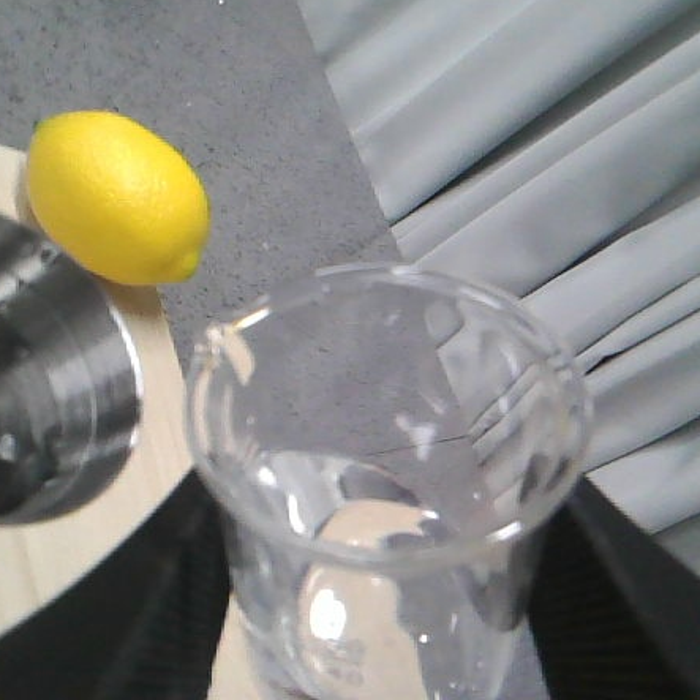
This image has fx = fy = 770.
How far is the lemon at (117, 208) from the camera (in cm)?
33.9
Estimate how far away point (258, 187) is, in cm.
56.0
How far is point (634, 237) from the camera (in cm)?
60.5
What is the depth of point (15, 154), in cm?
36.1
